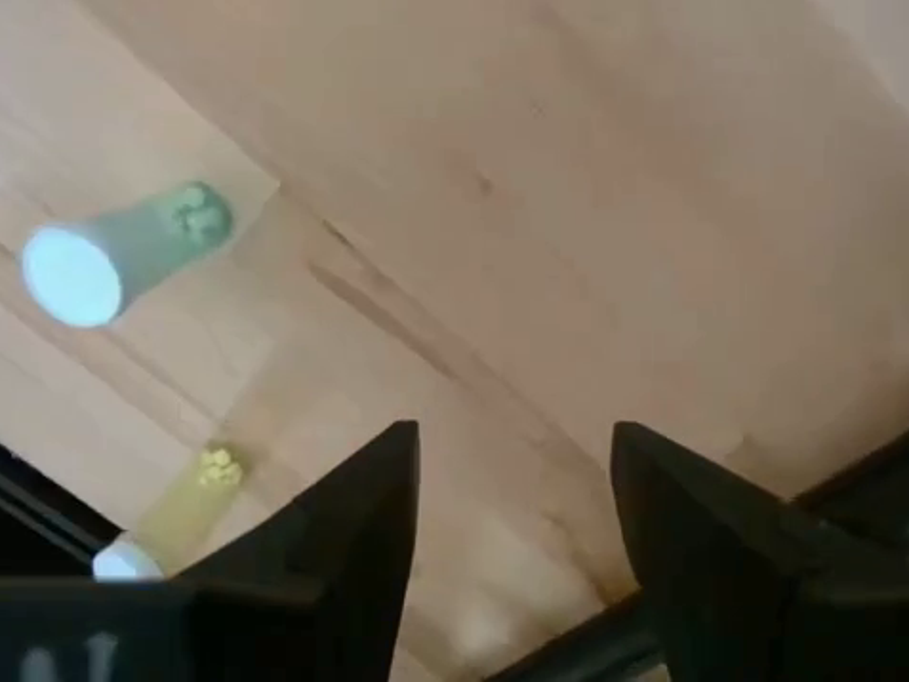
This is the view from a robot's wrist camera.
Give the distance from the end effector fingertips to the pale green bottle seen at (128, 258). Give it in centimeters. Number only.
11.6
